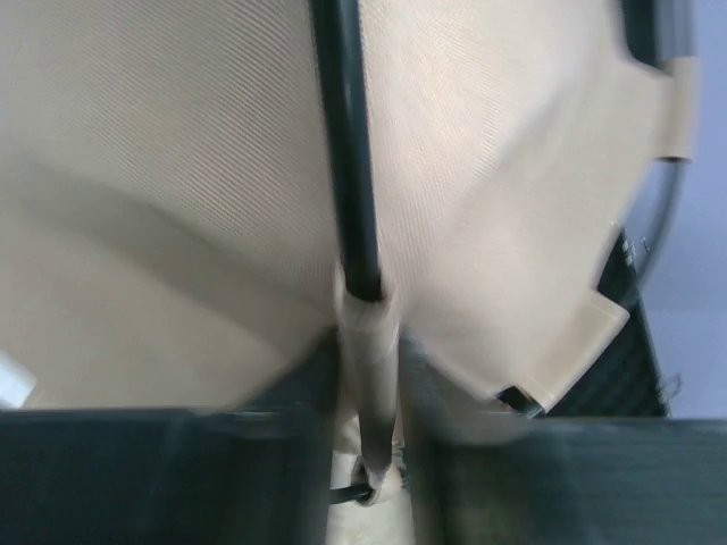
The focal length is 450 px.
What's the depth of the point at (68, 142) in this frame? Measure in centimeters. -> 11.5 centimeters.
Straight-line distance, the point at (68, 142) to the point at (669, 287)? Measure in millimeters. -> 723 millimeters.
